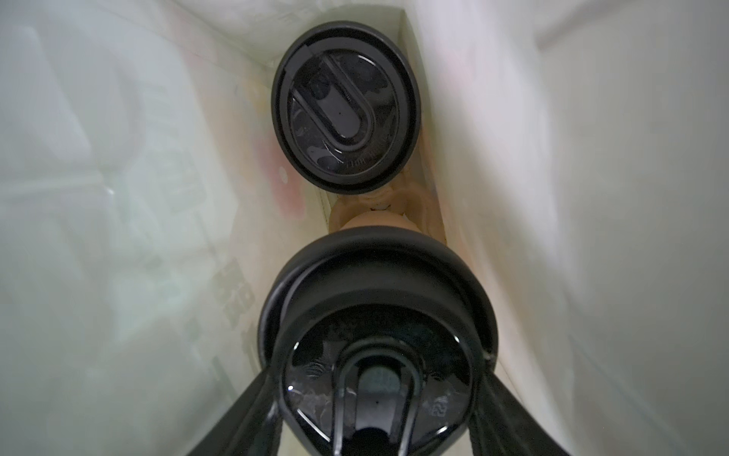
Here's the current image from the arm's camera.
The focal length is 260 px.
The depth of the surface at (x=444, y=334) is 7.3 cm.
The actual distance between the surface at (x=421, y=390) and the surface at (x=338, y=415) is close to 2.5 cm.
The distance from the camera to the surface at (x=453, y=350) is 7.4 cm.
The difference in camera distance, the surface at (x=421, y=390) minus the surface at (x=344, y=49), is -3.2 cm.
